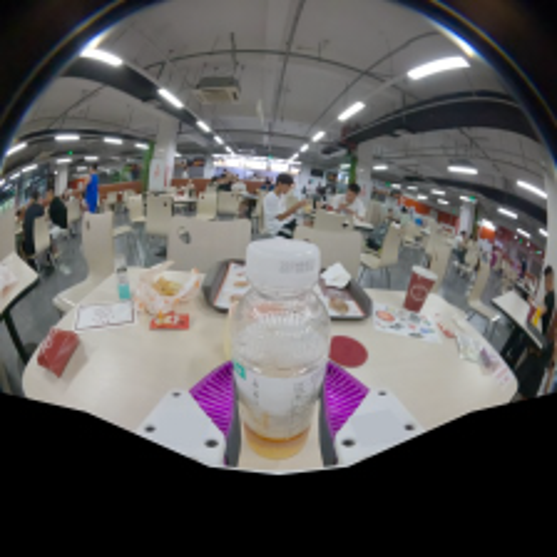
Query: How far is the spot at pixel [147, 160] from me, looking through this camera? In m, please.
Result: Approximately 5.55 meters
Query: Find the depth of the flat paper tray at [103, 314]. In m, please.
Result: Approximately 0.36 meters
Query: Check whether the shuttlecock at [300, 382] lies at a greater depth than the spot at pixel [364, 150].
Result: Can't see any shuttlecock
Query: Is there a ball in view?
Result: No
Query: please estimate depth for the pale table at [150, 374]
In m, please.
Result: Approximately 0.27 meters
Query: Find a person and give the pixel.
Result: [284, 205]
